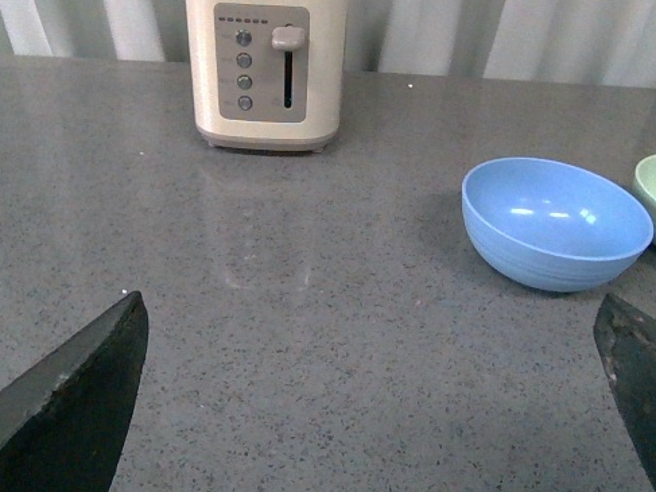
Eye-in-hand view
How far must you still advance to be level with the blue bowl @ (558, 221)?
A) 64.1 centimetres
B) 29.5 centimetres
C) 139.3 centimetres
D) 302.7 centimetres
B) 29.5 centimetres
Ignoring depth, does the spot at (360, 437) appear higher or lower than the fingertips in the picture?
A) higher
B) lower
B) lower
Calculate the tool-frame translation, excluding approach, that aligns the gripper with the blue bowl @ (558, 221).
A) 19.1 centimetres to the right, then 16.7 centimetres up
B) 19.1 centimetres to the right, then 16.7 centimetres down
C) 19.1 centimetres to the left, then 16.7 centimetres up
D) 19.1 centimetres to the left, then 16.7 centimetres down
B) 19.1 centimetres to the right, then 16.7 centimetres down
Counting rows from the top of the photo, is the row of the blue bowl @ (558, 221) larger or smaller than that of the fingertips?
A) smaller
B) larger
A) smaller
